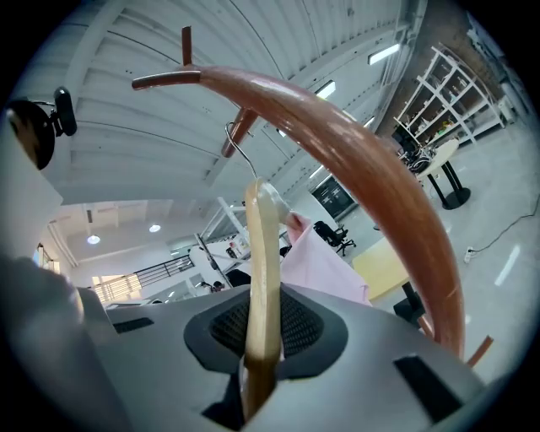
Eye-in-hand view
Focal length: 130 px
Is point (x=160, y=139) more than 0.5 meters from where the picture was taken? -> yes
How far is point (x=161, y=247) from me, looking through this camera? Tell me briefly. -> I'd say 5.08 meters.
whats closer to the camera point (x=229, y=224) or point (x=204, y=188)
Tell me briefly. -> Point (x=229, y=224) is closer to the camera.
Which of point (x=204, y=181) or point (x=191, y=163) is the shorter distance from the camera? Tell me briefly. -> Going with point (x=191, y=163).
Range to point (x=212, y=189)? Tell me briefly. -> I'd estimate 2.09 meters.
